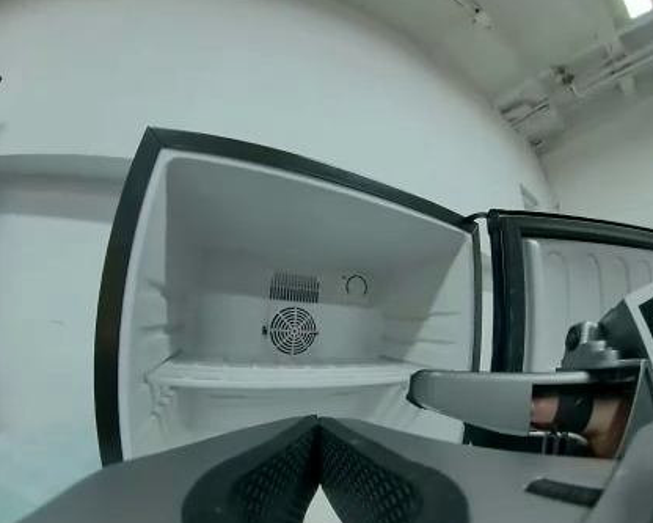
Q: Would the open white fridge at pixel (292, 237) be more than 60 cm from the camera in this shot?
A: no
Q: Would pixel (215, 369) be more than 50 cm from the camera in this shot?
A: no
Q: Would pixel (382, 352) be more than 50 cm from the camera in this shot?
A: no
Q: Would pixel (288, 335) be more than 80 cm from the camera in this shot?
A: no
